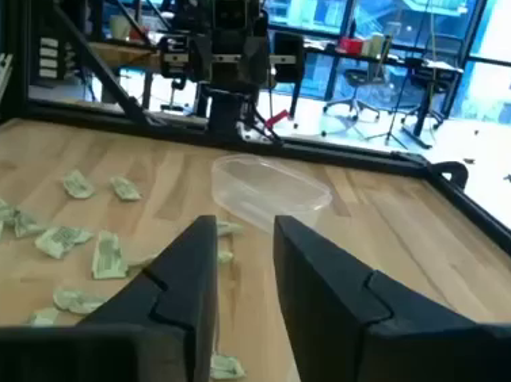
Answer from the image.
How much do the fingers need to go left or right to get in line with the small bin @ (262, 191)? Use cm.
Answer:
5.0 centimeters to the right
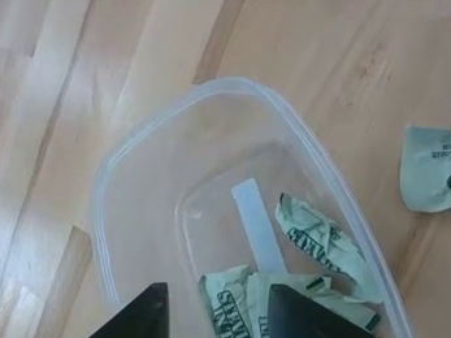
How much do the fingers need to go left or right to get in line with the green-and-white packet @ (312, 230)? Use cm.
Answer:
3.7 centimeters to the right
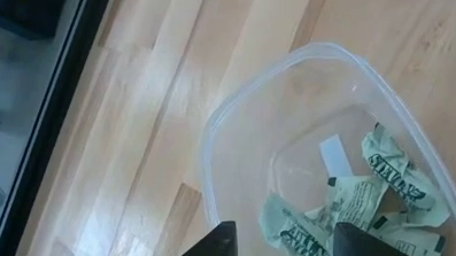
How much do the fingers need to go left or right to get in line with the small bin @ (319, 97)? Use cm.
Answer:
2.7 centimeters to the right
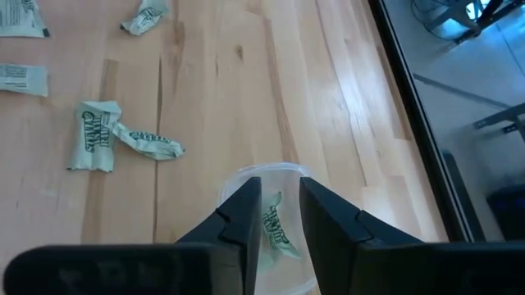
How much do the fingers need to go left or right to get in line with the pale green sweetener packet @ (22, 78)? Use cm.
Answer:
17.4 centimeters to the left
